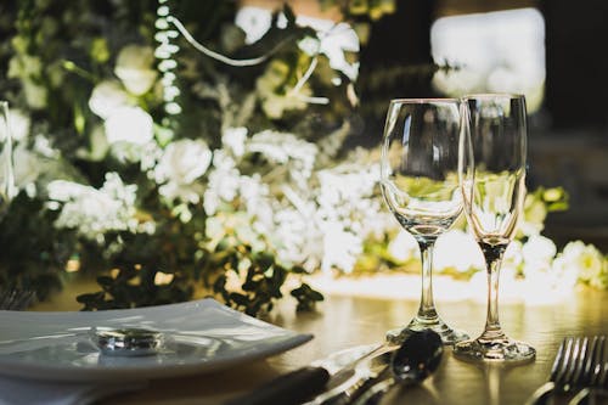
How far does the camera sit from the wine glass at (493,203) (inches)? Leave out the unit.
44.5

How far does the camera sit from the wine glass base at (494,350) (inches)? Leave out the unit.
44.9

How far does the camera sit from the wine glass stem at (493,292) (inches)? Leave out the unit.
45.1

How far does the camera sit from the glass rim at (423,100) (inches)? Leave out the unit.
46.3

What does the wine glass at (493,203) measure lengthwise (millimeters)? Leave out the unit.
203

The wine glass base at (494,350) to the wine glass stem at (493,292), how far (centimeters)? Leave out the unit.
4.5

